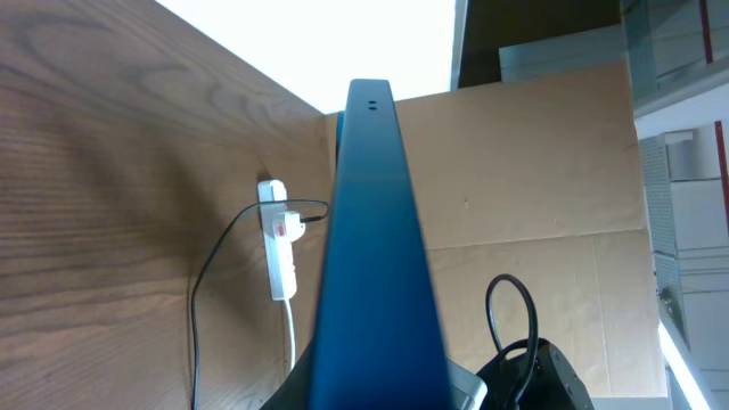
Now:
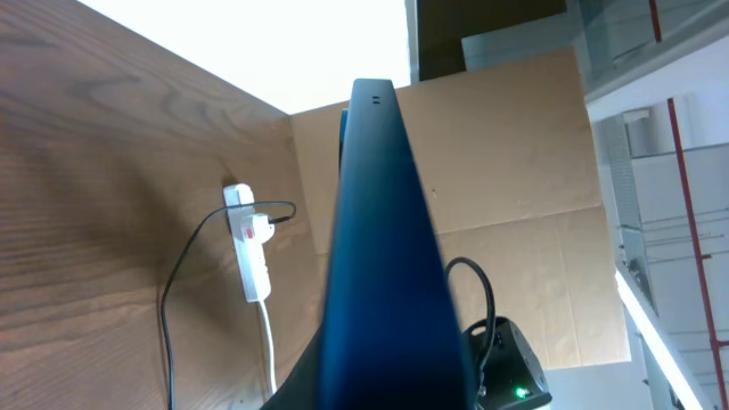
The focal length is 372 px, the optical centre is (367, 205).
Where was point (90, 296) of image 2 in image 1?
[125, 282]
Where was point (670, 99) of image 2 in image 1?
[718, 122]
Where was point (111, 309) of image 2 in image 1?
[144, 297]
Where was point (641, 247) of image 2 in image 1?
[675, 276]
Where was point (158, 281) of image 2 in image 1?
[191, 272]
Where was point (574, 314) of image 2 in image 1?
[607, 341]
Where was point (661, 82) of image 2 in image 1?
[708, 105]
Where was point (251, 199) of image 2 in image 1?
[284, 196]
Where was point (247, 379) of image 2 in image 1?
[267, 379]
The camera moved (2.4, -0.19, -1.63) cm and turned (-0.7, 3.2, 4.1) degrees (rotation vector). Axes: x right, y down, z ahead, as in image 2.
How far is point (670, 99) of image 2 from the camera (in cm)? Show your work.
Match in image 1: (718, 122)
Lens distortion: small
Without the rotation = (718, 122) rotated by (0.7, -3.2, -4.1) degrees = (675, 98)
Disparity in x = 675 - 670 = 5 px, too small to triangulate
Estimated depth ≈ 265.0 cm
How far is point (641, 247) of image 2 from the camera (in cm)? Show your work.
Match in image 1: (675, 276)
Lens distortion: small
Without the rotation = (675, 276) rotated by (0.7, -3.2, -4.1) degrees = (645, 248)
Disparity in x = 645 - 641 = 4 px, too small to triangulate
Estimated depth ≈ 282.8 cm
